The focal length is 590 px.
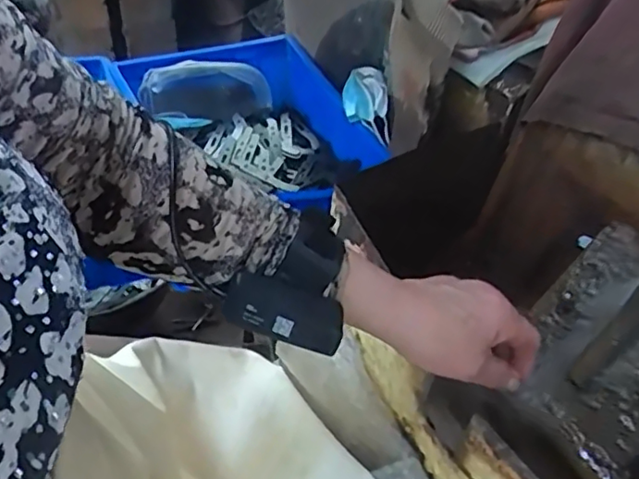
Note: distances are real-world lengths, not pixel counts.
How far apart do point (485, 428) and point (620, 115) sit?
340 millimetres

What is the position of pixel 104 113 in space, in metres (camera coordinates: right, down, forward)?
(-0.117, -0.068, 0.314)

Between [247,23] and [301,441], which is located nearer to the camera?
[301,441]

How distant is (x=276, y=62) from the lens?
0.976 metres

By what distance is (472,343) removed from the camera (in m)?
0.407

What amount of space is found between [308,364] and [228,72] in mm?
523

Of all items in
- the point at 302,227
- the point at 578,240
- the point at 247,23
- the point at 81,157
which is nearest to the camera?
the point at 81,157

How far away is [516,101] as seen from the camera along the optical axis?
685 mm

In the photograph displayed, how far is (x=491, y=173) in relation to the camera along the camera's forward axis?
0.601 m

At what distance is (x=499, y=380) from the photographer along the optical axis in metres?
0.437

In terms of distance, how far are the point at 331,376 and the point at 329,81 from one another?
1.563 ft

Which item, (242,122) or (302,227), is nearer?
(302,227)

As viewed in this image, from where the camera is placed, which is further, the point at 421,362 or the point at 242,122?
the point at 242,122

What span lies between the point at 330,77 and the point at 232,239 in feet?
1.920

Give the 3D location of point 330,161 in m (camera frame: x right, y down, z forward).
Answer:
(0.017, -0.121, 0.918)

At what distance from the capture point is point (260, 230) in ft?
1.186

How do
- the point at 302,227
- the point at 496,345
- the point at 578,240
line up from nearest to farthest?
the point at 302,227 → the point at 496,345 → the point at 578,240

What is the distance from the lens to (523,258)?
0.707 meters

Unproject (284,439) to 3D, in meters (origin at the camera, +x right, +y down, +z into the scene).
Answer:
(-0.034, 0.193, 0.568)

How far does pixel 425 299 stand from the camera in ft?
1.341

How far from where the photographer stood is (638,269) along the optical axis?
1.807 ft

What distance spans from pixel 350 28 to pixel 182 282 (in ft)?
1.875

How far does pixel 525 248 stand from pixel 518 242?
0.036 feet
